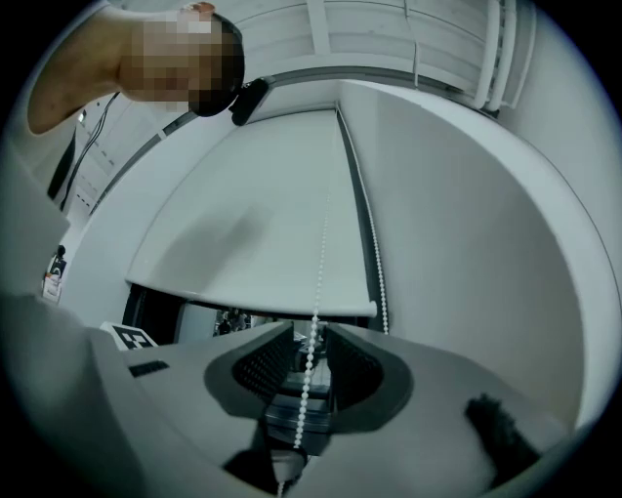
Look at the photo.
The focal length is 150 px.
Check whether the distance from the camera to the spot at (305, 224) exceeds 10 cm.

Yep

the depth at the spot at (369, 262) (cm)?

Approximately 25.1 cm

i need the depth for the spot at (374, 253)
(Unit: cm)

Approximately 25.9 cm

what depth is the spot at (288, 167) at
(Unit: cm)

Approximately 41.6 cm

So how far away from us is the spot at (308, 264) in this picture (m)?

Approximately 0.247 m

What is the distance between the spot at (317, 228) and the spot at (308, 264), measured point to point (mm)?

Approximately 78 mm

